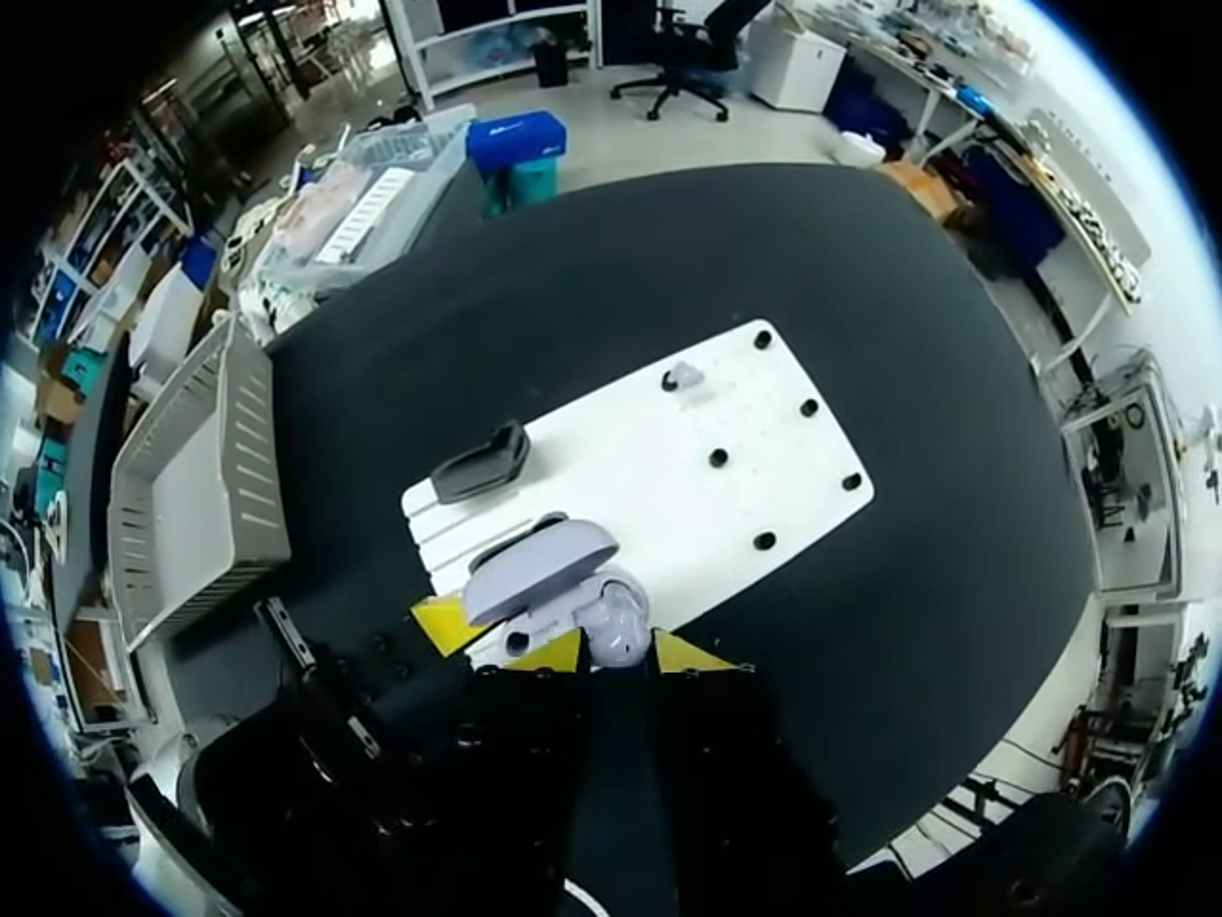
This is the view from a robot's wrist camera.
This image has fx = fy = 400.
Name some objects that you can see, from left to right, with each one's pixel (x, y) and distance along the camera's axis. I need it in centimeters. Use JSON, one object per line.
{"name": "white board", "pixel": [375, 201], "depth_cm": 47.2}
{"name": "dark gray plastic part", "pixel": [499, 461], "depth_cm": 22.6}
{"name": "teal bin", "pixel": [531, 182], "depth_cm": 96.0}
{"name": "white board", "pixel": [715, 463], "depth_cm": 24.7}

